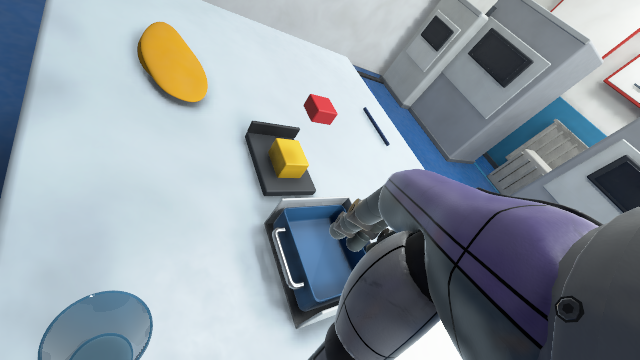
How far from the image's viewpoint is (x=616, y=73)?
3055 millimetres

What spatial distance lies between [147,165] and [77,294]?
0.20 metres

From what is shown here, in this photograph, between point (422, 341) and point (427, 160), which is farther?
point (427, 160)

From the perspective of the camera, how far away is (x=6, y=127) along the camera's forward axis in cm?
109.1

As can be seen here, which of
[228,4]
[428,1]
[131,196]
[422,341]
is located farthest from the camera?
[428,1]

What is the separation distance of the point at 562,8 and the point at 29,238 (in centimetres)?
504.7

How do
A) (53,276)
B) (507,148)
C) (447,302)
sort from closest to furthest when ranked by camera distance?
(447,302), (53,276), (507,148)

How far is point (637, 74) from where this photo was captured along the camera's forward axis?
292.8cm

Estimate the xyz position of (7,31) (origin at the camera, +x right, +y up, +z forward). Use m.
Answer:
(-1.530, 0.727, 1.353)

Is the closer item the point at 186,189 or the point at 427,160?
the point at 186,189

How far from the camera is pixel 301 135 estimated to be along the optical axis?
71.8cm

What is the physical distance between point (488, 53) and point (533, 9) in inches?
18.72

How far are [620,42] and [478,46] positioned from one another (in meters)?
1.61

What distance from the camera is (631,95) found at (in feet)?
9.71

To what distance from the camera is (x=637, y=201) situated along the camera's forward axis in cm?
209.0

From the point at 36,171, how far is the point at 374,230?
1.459 feet

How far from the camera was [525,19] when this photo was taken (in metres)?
2.66

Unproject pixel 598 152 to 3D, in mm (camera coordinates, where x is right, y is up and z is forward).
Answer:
(2307, 228, 2290)

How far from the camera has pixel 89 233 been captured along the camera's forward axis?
1.151 ft

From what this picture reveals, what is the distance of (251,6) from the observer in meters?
2.61

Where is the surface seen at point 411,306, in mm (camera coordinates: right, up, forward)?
(27, -37, 81)

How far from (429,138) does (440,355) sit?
3238 mm
